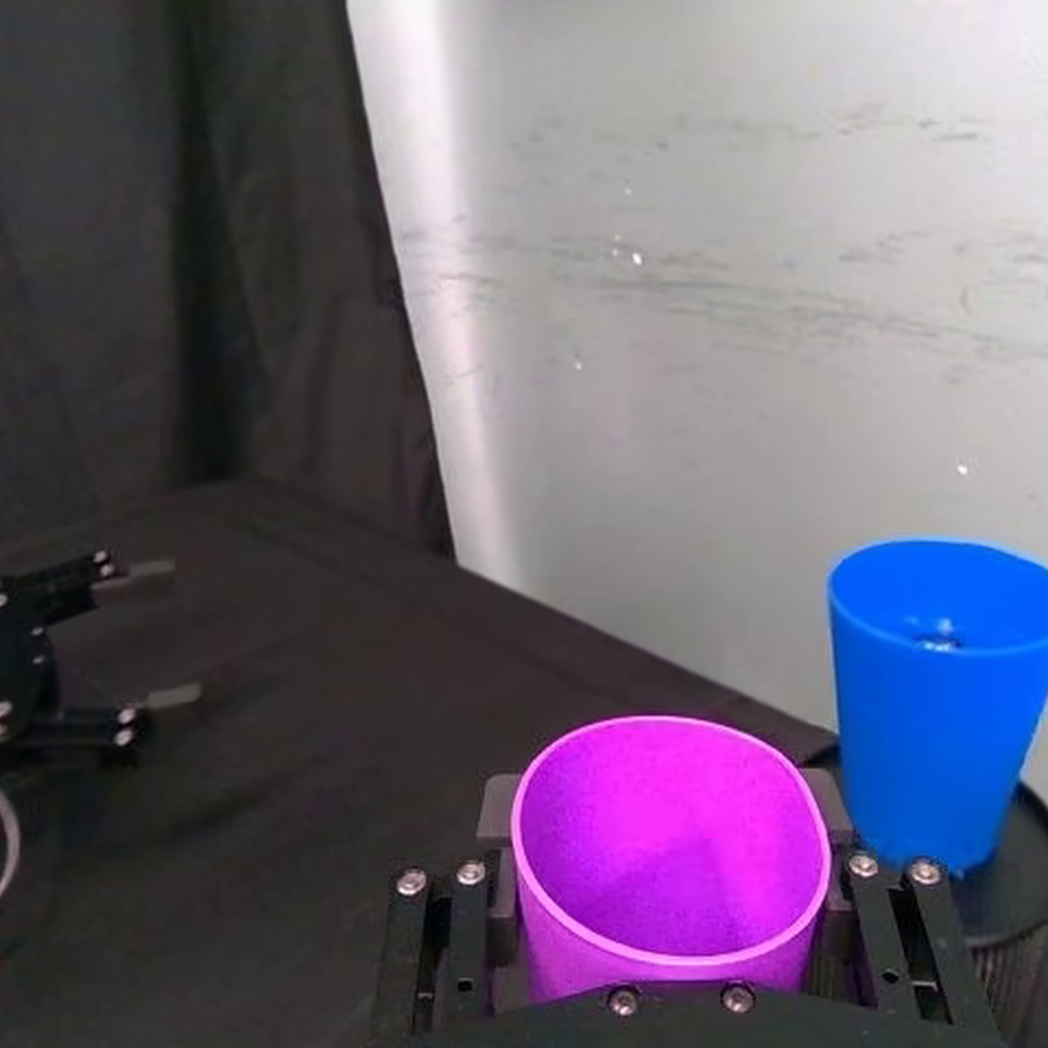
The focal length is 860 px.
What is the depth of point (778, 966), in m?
0.124
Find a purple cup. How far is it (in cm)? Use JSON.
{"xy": [669, 839], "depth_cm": 16.5}
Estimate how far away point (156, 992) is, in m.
0.330
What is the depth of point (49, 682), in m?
0.337
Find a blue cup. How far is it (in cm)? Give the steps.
Location: (987, 653)
Edges: (835, 665), (1032, 736)
Size in the image = √((1032 − 835)² + (736 − 665)²) = 209 px
True size ≈ 5.2 cm
Distance = focal length × true size ÷ size in the image = 860 × 5.2 ÷ 209 = 21.4 cm
